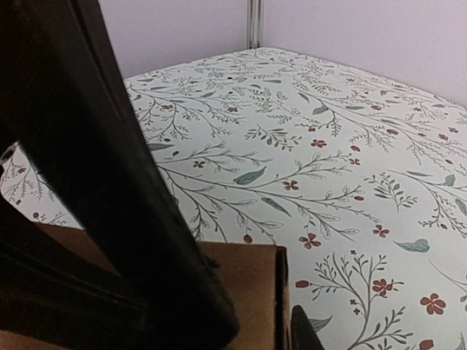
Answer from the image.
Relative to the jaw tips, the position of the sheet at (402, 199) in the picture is higher.
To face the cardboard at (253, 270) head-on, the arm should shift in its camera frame up.
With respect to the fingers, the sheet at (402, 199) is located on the right.
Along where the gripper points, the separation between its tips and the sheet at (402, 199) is 5 inches.
